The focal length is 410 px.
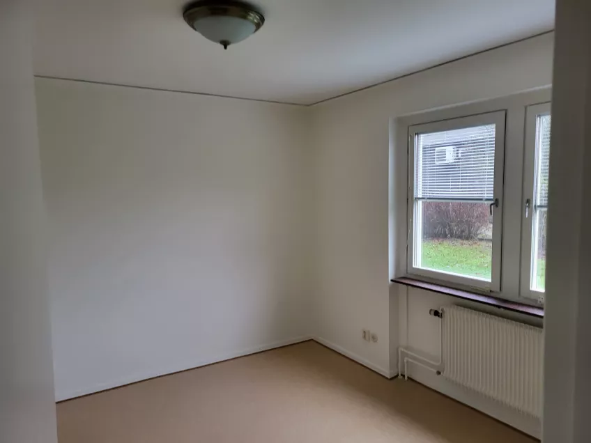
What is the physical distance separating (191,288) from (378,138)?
82.6 inches

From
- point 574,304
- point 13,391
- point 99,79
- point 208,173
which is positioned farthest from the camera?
point 208,173

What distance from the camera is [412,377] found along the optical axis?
3.49 meters

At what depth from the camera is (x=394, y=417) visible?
292cm

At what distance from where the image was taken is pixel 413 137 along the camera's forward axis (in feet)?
10.8

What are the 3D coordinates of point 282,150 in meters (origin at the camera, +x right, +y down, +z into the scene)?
(-0.13, -0.71, 4.11)

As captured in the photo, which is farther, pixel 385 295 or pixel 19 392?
pixel 385 295

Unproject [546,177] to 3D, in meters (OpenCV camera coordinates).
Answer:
(1.54, -0.27, 2.54)

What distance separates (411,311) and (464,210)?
97 centimetres

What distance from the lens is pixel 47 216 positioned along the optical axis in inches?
123

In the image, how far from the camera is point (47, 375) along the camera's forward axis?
1.39 m

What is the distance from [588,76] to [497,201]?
2.34m

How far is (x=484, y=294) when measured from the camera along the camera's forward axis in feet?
9.39

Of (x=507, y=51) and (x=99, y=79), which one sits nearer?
(x=507, y=51)

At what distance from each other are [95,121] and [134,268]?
1.22 metres

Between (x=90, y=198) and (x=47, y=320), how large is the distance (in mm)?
2104

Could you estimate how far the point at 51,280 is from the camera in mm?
3170

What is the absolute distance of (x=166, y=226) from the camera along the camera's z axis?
3.57 meters

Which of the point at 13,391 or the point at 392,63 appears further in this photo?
the point at 392,63

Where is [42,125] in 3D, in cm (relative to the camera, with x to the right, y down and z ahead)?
(-187, -71, 305)

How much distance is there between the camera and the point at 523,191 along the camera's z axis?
264cm

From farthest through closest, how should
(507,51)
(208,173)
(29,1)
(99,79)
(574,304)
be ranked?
(208,173), (99,79), (507,51), (29,1), (574,304)

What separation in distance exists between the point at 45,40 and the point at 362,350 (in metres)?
3.34
